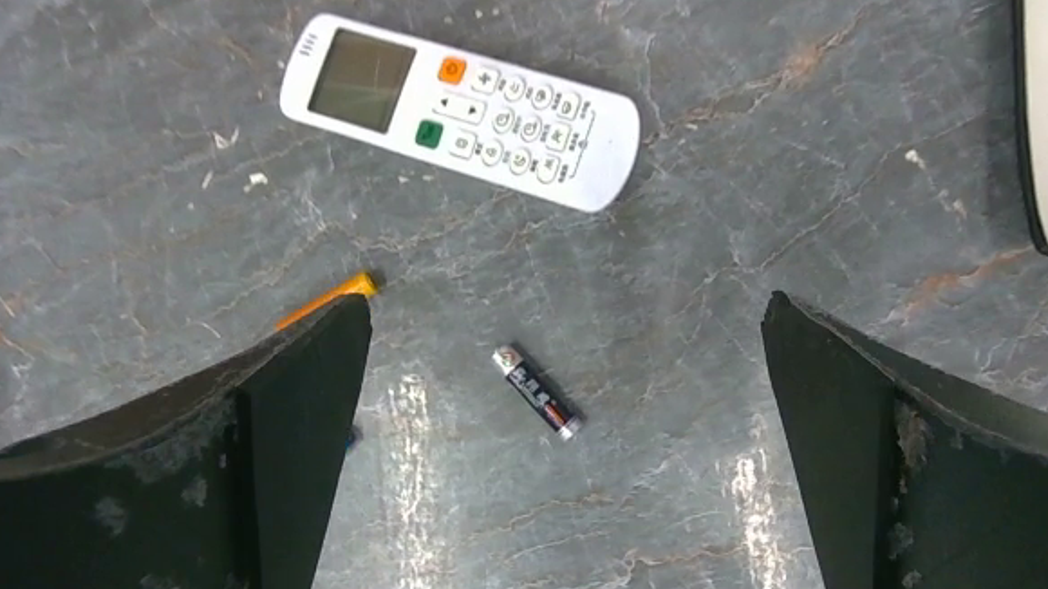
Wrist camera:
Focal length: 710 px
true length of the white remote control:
145 millimeters
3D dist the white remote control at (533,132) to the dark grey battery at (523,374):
91 millimeters
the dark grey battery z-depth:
266 millimeters
